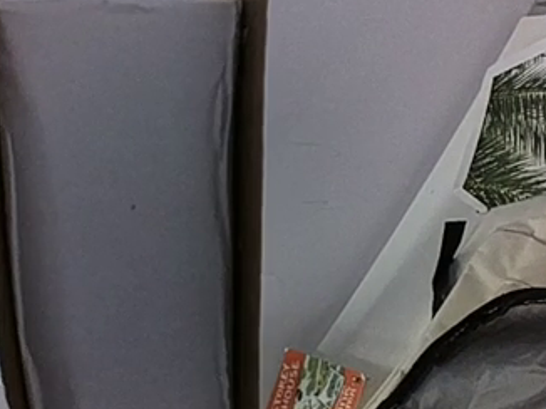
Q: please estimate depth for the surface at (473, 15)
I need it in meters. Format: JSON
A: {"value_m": 0.716}
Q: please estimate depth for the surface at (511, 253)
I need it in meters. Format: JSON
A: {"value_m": 0.436}
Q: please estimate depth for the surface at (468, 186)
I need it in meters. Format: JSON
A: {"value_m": 0.561}
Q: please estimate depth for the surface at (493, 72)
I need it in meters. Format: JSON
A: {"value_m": 0.620}
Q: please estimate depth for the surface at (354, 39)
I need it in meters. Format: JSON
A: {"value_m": 0.695}
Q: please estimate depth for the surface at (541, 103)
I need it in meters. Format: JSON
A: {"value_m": 0.507}
